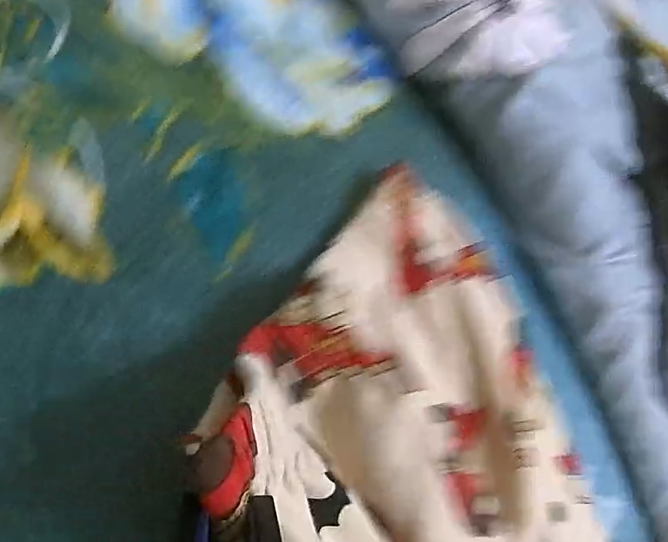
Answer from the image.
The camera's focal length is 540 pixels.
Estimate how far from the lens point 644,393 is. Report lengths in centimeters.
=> Roughly 38.6 centimeters
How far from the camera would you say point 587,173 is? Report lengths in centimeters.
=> Roughly 35.4 centimeters
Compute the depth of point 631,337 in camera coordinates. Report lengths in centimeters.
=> Roughly 37.7 centimeters
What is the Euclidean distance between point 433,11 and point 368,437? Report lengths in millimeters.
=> Roughly 307 millimeters
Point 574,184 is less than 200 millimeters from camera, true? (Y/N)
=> N
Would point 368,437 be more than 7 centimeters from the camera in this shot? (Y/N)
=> Y
